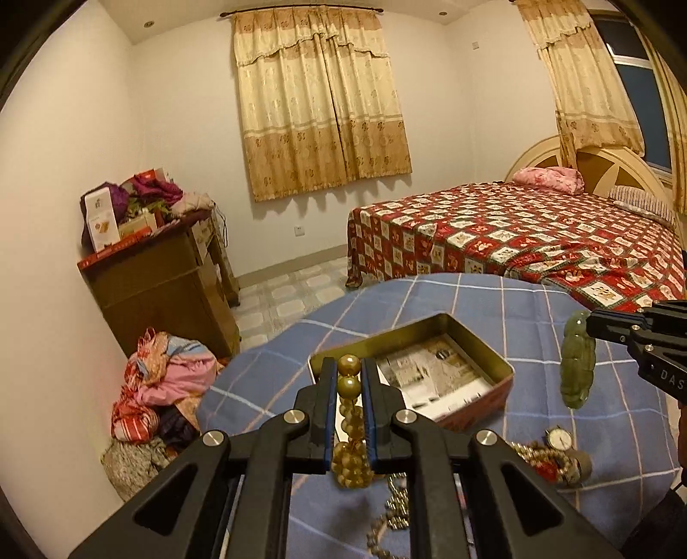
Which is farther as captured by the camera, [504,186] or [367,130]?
[367,130]

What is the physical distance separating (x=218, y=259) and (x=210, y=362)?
40.02 inches

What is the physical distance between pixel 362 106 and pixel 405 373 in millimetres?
2406

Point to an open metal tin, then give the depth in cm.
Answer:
(503, 366), 25.1 cm

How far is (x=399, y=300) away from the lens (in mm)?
479

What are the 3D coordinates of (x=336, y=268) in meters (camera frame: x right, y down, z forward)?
(-0.083, -0.244, 2.312)

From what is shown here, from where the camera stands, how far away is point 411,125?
7.270 feet

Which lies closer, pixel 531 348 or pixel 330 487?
pixel 330 487

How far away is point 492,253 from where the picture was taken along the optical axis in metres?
0.64

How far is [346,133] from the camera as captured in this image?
2.00 metres

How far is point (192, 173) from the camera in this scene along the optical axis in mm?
1729

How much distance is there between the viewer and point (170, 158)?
1.59 m

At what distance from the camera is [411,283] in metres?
0.52

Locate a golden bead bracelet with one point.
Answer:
(349, 389)

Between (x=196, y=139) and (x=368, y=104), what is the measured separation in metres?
1.53

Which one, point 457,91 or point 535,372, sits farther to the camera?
point 457,91

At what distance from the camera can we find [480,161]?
2.50 m

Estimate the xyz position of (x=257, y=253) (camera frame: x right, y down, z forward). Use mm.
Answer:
(-792, -379, 2248)

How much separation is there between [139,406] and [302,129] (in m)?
2.19
